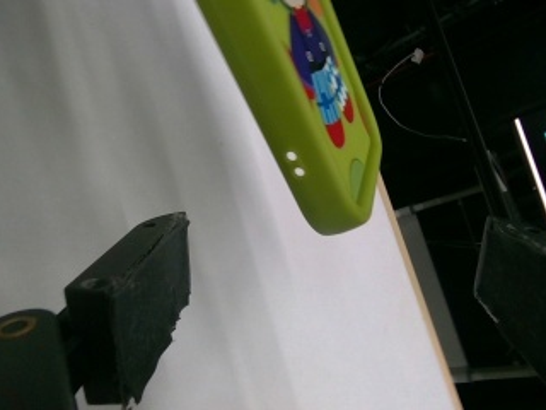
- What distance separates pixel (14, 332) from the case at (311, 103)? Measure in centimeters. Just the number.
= 7.7
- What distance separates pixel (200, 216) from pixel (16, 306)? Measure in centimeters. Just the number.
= 8.6
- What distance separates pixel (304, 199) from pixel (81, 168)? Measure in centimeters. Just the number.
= 9.5
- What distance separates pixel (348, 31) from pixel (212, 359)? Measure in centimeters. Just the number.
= 139.5
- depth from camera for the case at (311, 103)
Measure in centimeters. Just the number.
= 9.6
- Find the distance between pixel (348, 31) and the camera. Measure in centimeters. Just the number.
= 133.3
